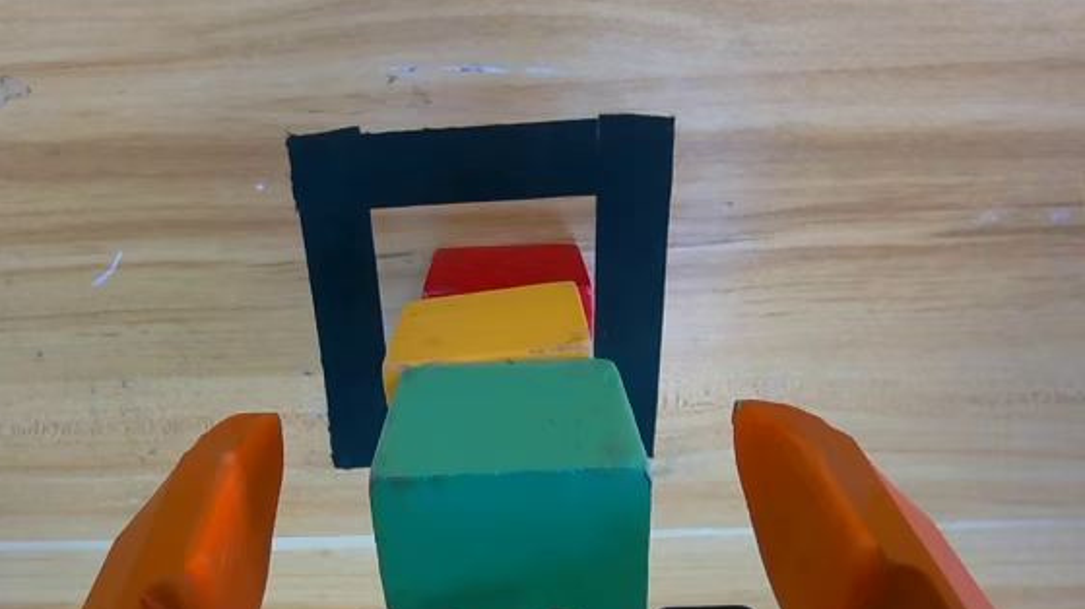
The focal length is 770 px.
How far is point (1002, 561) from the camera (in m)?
0.253
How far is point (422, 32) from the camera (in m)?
0.192
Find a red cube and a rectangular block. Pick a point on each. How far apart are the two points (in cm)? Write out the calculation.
Red cube: pixel (466, 270), depth ~ 19.8 cm
Rectangular block: pixel (534, 320), depth ~ 15.8 cm
Difference across the image ~ 2.2 cm
Depth difference = 19.8 - 15.8 = 4.0 cm
Total distance = sqrt(difference across the image**2 + depth difference**2) = sqrt(2.2**2 + 4.0**2) = 4.6 cm
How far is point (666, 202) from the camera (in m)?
0.208
